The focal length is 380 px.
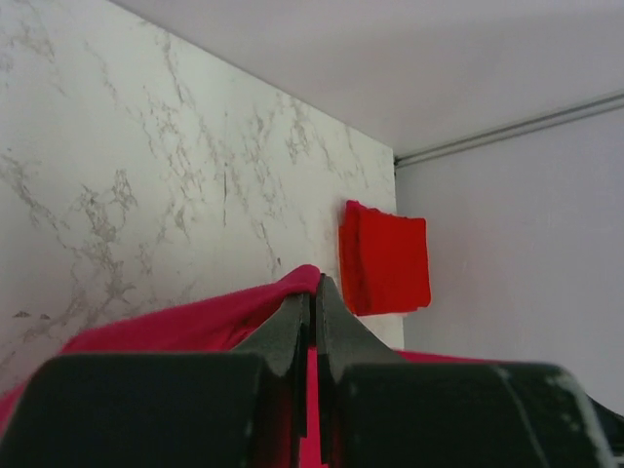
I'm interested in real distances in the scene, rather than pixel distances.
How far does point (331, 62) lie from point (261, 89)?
13.2 cm

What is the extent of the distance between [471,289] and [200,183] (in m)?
0.662

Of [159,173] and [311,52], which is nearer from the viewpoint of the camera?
[159,173]

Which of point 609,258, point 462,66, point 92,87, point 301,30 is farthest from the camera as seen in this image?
point 609,258

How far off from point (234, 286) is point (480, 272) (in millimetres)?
590

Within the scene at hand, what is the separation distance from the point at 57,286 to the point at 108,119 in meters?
0.208

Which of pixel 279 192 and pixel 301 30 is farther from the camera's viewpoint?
pixel 279 192

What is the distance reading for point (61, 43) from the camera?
43.8 cm

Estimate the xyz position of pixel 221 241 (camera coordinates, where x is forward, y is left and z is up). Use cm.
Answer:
(57.0, 14.3, -0.9)

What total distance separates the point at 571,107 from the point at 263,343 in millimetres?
929

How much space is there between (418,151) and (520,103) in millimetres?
280

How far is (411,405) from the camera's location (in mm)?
31

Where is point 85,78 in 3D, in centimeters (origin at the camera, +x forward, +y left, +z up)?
(45.2, 27.9, 18.8)

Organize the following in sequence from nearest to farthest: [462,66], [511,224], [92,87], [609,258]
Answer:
[92,87], [462,66], [609,258], [511,224]

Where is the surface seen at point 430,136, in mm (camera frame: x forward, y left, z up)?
(922, -273, 238)

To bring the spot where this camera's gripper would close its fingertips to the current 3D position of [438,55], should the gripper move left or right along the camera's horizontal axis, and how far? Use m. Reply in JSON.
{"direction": "right", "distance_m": 0.197}

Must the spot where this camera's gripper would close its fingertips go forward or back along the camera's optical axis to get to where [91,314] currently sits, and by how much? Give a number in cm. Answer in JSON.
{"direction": "forward", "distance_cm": 27.6}

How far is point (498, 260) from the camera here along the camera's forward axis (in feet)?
2.827

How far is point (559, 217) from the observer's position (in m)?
0.792

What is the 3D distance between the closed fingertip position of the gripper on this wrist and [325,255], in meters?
0.594

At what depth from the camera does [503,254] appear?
855 mm

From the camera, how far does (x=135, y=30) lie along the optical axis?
507 millimetres

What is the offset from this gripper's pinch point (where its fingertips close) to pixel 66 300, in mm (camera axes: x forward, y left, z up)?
(260, 271, -53)

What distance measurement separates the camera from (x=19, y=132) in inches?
15.60

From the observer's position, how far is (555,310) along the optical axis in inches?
30.61

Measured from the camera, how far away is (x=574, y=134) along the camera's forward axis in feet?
2.578
